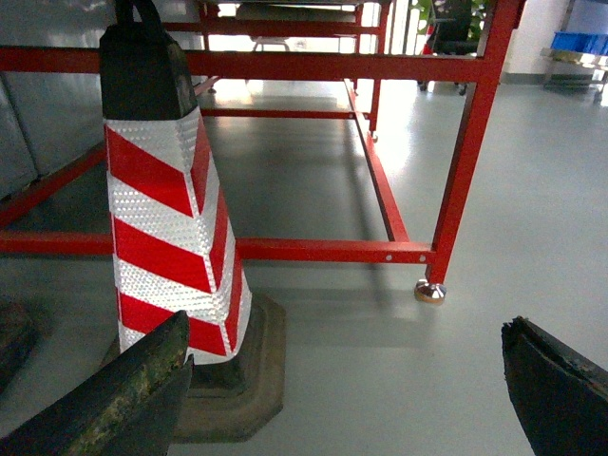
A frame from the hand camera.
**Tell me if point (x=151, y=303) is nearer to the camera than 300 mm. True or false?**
False.

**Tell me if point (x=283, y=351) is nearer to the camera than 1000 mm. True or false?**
True.

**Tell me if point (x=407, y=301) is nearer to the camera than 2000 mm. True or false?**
True.

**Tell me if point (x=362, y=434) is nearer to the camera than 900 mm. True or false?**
True.

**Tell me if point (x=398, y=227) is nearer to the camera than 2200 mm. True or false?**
True.

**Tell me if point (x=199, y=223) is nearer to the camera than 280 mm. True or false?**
False.

